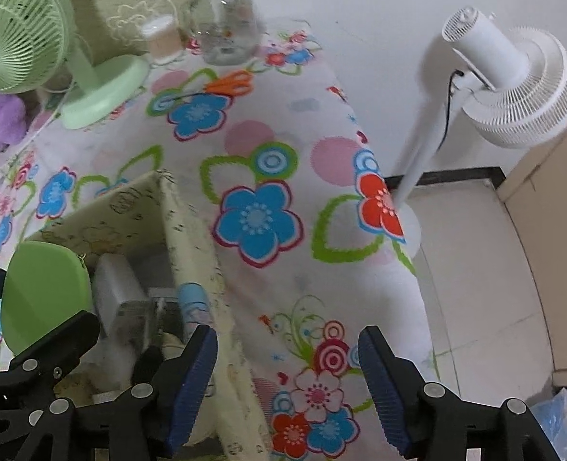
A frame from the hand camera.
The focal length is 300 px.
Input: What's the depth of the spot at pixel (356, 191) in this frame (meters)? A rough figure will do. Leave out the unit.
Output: 0.27
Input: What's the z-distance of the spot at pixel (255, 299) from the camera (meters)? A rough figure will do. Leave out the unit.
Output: 0.24
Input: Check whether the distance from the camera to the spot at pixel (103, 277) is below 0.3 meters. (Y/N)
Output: Y
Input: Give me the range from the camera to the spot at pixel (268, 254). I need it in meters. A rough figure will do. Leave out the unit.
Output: 0.25
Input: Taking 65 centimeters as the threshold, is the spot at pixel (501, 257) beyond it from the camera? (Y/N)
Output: Y
